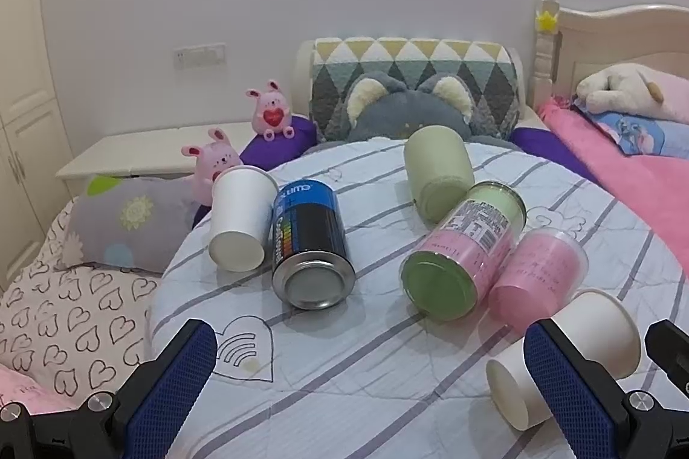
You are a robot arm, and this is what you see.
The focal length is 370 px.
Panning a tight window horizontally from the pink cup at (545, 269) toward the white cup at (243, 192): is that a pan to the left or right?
left

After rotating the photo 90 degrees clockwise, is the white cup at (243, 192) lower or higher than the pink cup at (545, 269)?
higher

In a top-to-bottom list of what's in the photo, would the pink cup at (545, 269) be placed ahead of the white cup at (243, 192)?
no

